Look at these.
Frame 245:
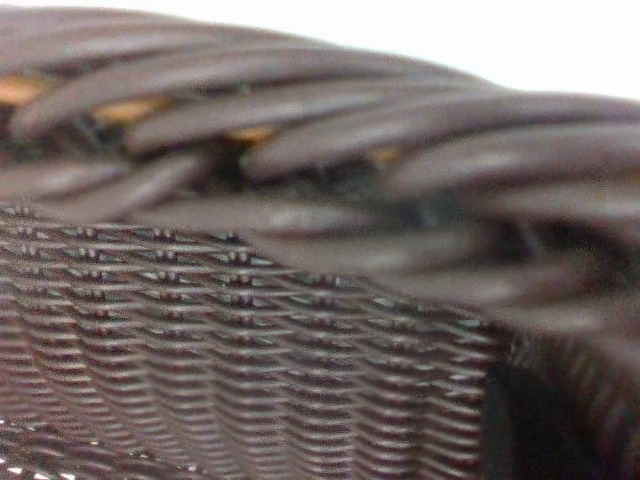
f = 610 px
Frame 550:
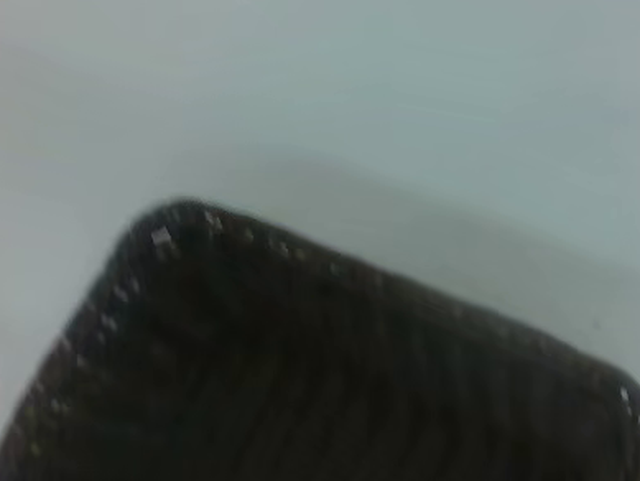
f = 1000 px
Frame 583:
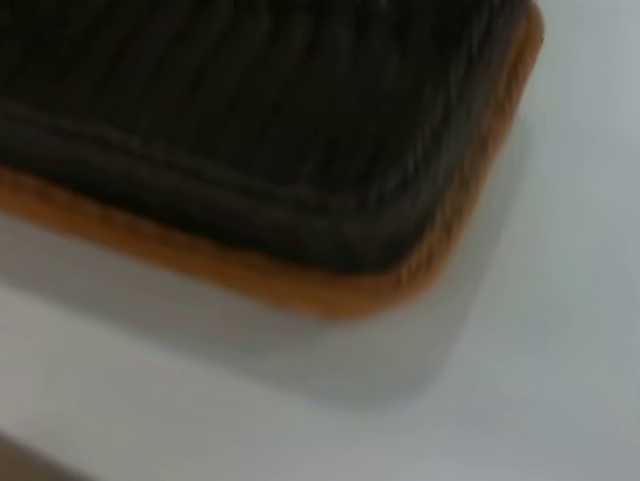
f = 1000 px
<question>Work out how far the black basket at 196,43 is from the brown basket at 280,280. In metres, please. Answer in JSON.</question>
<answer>{"estimate_m": 0.196}</answer>
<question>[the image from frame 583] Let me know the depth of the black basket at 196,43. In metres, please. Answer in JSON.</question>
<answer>{"estimate_m": 0.531}</answer>
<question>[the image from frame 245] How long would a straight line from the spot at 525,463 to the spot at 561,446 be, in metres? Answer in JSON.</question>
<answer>{"estimate_m": 0.007}</answer>
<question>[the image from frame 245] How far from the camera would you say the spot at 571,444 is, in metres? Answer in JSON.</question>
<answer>{"estimate_m": 0.096}</answer>
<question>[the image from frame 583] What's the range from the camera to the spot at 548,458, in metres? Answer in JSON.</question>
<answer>{"estimate_m": 0.417}</answer>
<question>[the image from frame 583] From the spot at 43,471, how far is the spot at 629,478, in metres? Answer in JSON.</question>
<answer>{"estimate_m": 0.242}</answer>
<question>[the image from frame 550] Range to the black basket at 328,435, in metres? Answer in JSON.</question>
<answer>{"estimate_m": 0.578}</answer>
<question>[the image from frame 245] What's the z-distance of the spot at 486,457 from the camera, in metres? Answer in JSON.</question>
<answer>{"estimate_m": 0.122}</answer>
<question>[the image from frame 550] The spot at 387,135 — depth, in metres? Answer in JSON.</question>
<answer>{"estimate_m": 0.647}</answer>
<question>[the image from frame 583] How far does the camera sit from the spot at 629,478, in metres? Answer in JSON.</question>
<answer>{"estimate_m": 0.411}</answer>
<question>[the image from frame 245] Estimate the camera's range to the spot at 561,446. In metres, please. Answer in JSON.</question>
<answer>{"estimate_m": 0.094}</answer>
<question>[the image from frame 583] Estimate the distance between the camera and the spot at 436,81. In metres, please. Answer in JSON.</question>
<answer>{"estimate_m": 0.510}</answer>
